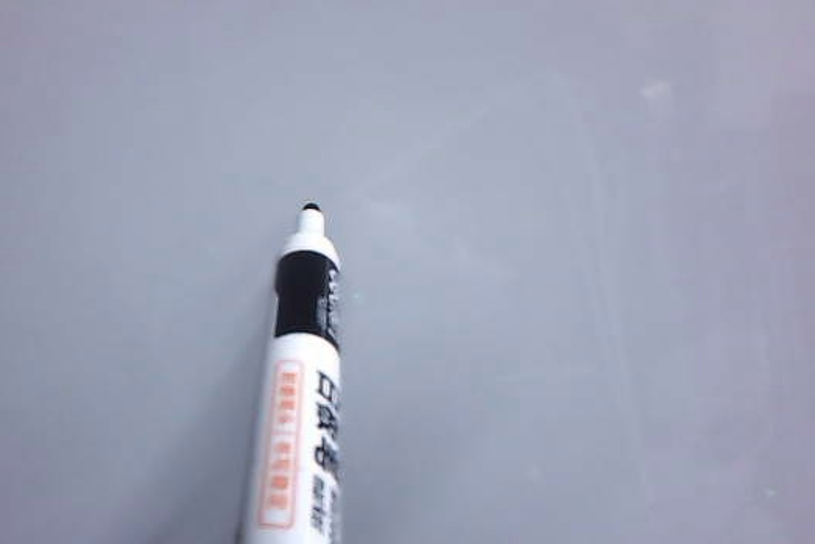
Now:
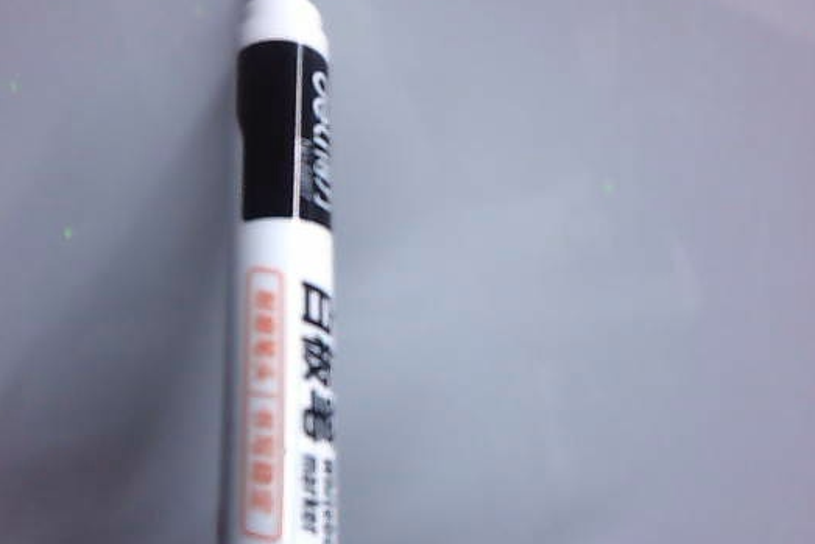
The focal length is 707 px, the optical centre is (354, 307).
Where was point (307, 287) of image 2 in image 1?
moved
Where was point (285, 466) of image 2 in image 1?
moved
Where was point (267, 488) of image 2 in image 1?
moved
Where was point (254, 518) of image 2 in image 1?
moved
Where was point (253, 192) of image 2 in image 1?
moved
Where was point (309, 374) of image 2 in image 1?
moved
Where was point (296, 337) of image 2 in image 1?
moved
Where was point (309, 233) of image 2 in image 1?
moved
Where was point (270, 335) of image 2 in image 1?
moved
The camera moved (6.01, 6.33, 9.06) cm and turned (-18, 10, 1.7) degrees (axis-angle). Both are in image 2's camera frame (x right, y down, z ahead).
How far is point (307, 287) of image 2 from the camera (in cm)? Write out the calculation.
Match in image 1: it moved, so can't triangulate
Depth ≈ 9.3 cm
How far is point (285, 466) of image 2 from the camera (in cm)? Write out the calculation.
Match in image 1: it moved, so can't triangulate
Depth ≈ 8.3 cm
